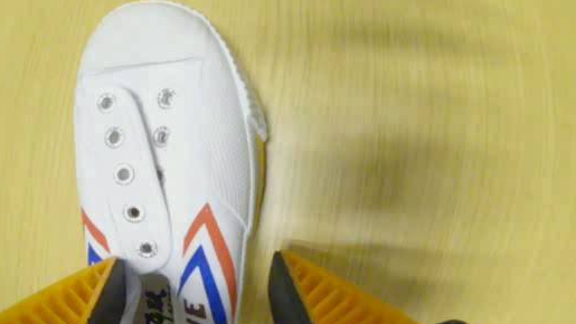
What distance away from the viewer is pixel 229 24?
0.642ft

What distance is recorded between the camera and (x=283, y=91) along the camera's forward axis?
0.630 ft

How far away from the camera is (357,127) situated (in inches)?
7.51

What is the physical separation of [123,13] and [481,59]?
0.209 metres

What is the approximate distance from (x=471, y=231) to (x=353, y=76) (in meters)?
0.124

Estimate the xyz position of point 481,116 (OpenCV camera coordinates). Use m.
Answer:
(0.118, -0.025, 0.191)

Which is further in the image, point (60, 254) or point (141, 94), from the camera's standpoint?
point (60, 254)

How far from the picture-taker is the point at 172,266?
0.139m

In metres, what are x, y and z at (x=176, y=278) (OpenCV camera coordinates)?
(-0.043, 0.057, 0.138)

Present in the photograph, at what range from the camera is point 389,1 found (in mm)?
196

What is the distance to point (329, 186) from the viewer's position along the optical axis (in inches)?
7.40

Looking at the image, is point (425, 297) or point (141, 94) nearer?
point (141, 94)

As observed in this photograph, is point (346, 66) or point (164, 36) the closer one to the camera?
point (164, 36)

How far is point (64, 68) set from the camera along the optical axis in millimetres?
197

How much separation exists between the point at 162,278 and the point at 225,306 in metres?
0.030

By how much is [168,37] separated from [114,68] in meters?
0.030

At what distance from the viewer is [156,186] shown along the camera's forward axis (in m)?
0.140

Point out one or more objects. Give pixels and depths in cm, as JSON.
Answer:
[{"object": "round wooden table", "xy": [418, 47], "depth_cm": 19.4}, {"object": "white canvas shoe", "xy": [167, 160], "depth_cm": 14.2}]
